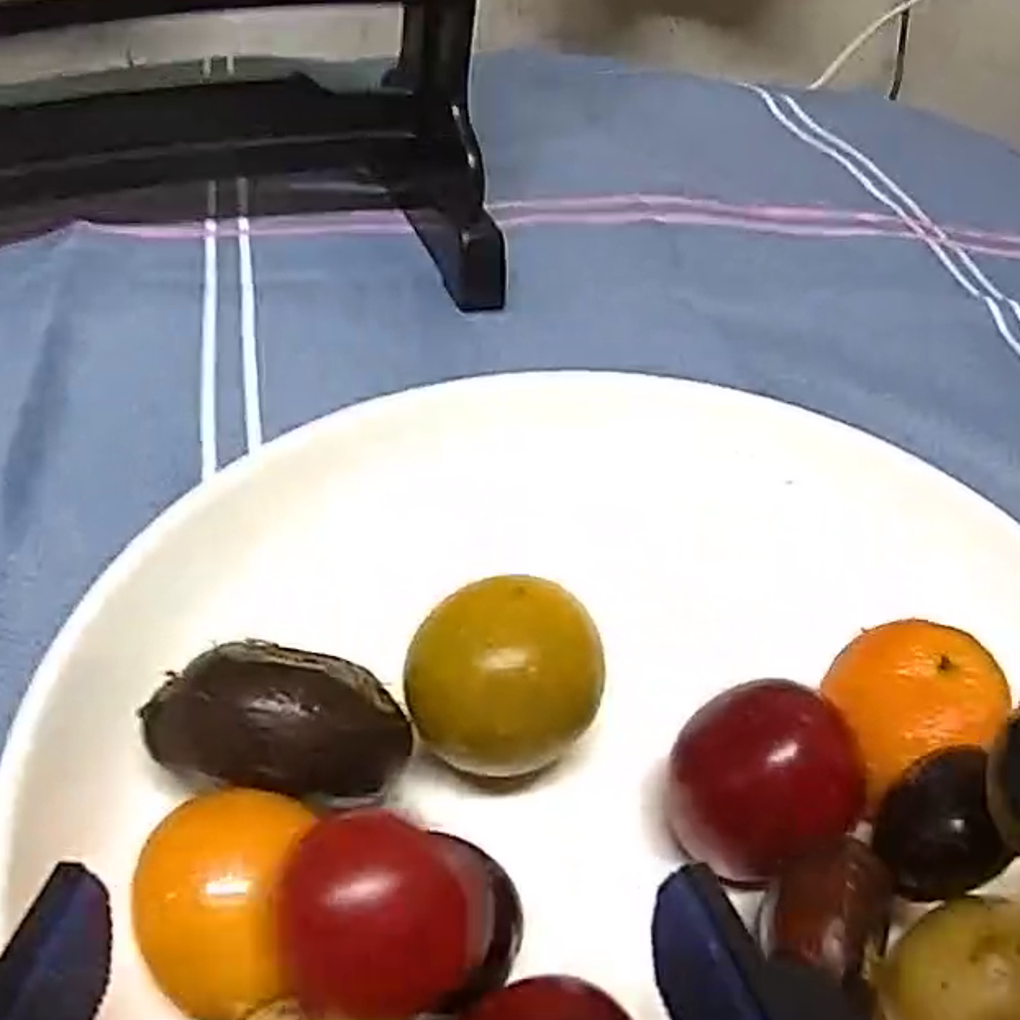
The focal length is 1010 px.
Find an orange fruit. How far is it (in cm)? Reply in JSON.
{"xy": [207, 897], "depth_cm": 15.0}
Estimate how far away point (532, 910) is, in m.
0.182
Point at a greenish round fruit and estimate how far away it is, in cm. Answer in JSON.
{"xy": [505, 676], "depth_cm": 17.9}
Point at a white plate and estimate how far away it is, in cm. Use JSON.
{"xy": [707, 496], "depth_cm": 24.4}
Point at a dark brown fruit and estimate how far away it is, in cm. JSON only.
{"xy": [276, 717], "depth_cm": 16.9}
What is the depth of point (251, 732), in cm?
16.8
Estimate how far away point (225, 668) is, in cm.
17.4
